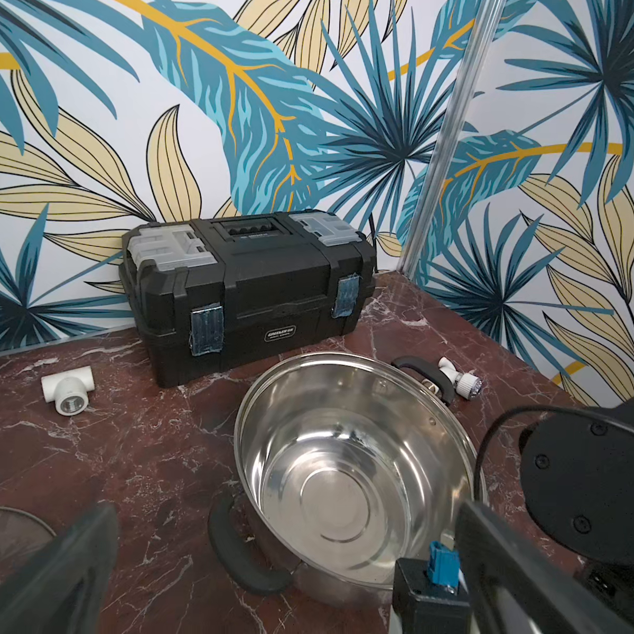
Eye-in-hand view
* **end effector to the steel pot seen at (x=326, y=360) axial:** 13.2 in
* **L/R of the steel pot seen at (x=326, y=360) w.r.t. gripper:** right
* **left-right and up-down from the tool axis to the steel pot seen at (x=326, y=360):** 2.2 in right, 6.9 in down
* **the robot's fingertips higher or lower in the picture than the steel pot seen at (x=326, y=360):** lower
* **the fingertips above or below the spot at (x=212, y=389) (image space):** below
